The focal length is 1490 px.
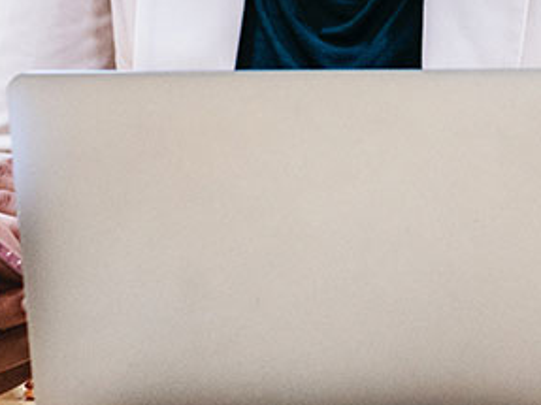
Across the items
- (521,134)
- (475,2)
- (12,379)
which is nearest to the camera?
(521,134)

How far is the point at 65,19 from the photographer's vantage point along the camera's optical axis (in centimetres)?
133

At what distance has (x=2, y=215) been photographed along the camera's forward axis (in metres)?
1.02

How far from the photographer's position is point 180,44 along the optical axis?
1293 mm

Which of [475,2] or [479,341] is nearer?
[479,341]

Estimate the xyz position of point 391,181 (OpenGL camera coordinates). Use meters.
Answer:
(0.06, 0.01, -0.71)

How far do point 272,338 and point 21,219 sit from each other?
135mm

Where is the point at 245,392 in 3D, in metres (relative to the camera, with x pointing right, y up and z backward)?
(-0.01, -0.10, -0.76)

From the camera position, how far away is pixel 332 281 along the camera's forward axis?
723 mm

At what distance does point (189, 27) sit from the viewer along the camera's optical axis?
129cm

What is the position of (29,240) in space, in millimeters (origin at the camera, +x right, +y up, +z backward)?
(-117, -18, -752)

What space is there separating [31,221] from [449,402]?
225mm

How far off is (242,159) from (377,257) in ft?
0.26

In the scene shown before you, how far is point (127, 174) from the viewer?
732 millimetres

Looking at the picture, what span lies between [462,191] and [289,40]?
633 millimetres

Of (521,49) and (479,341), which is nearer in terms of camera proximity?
(479,341)

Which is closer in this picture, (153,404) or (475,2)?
(153,404)

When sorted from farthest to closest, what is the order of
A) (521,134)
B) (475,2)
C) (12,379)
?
(475,2), (12,379), (521,134)

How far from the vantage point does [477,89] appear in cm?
70

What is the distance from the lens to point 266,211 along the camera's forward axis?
2.37ft

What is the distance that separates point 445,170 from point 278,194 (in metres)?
0.08

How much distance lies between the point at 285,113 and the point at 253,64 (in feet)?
2.07

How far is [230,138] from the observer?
0.72 meters
